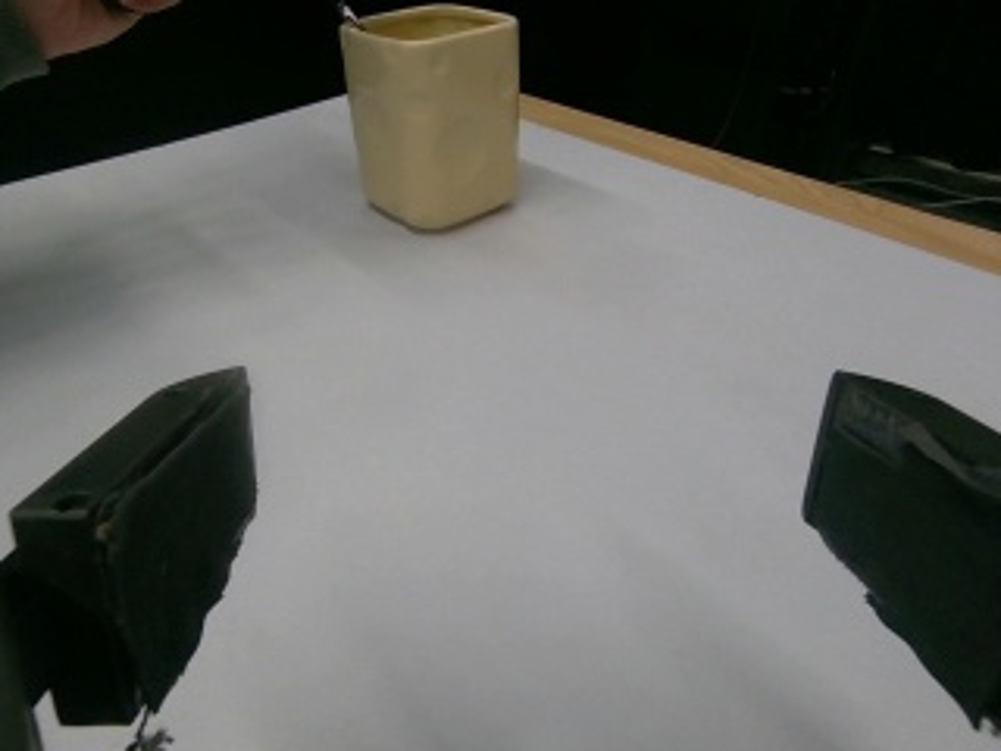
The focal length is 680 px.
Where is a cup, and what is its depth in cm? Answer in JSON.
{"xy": [426, 54], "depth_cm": 34.6}
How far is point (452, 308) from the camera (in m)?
0.350
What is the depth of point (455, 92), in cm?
36.5
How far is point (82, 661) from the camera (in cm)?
6.5
